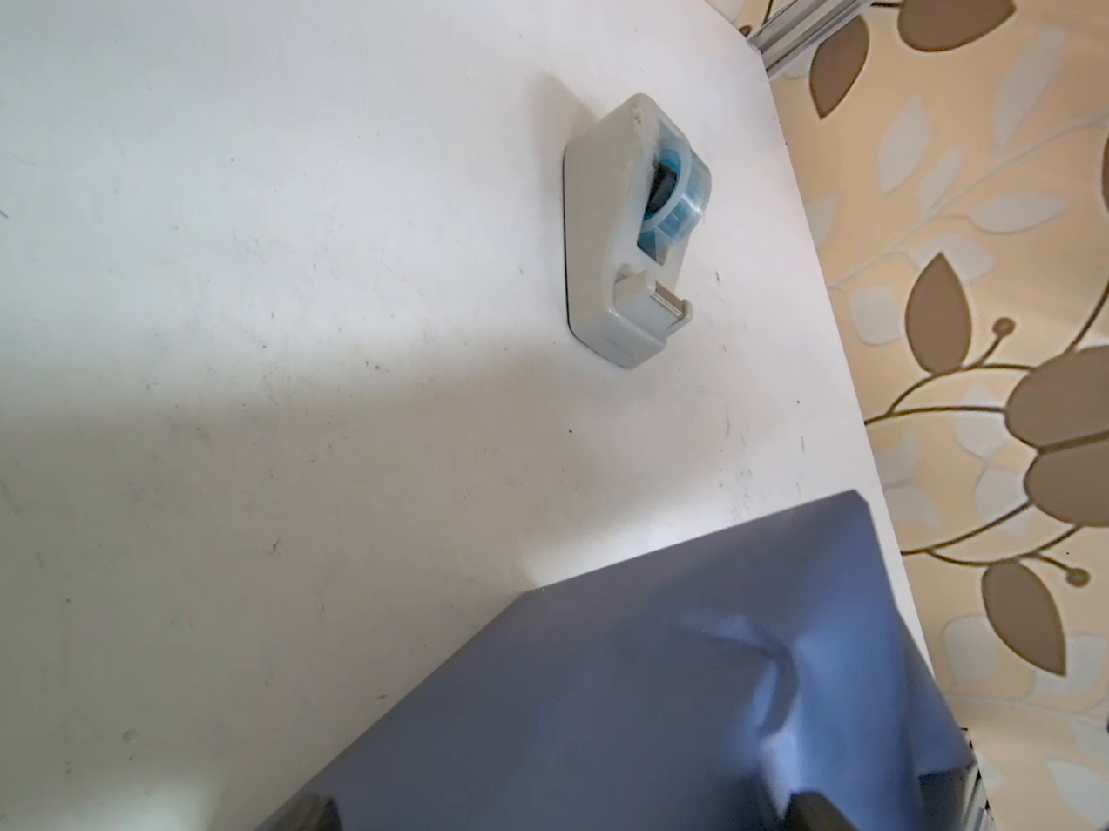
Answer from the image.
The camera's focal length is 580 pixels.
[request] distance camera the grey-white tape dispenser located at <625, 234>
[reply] Relative to the camera, the grey-white tape dispenser located at <625, 234> sits at a depth of 276 millimeters.
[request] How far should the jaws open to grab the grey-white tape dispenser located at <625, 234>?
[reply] The true width of the grey-white tape dispenser located at <625, 234> is 64 millimeters.
